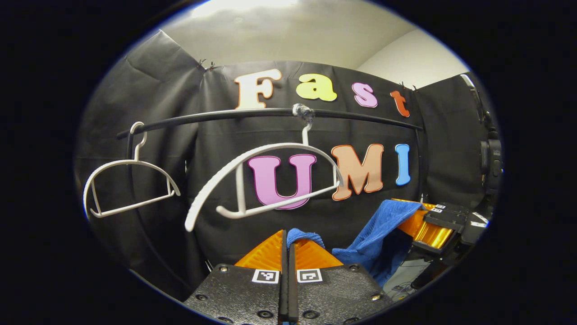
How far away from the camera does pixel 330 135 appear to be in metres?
0.651

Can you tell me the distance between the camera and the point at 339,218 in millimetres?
648

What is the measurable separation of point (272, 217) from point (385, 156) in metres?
0.696

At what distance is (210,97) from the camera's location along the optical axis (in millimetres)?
654

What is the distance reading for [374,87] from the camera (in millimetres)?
741

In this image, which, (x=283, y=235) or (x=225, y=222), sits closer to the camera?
(x=283, y=235)

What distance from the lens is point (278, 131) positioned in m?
0.646

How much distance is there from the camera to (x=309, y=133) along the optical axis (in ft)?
2.113

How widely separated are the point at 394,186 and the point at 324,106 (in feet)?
2.172

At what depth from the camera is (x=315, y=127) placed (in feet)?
2.132

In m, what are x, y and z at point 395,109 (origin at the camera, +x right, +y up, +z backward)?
(0.767, 0.447, -0.748)

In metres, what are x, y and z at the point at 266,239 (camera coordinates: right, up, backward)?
(-0.107, -0.413, -0.611)

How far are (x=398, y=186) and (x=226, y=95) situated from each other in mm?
1173

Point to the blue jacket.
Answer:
(378,225)

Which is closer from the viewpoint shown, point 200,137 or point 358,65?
point 200,137

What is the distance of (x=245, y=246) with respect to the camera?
0.591 m

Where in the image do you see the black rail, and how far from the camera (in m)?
(270, 113), 0.236 m

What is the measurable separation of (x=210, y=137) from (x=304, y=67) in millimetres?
728
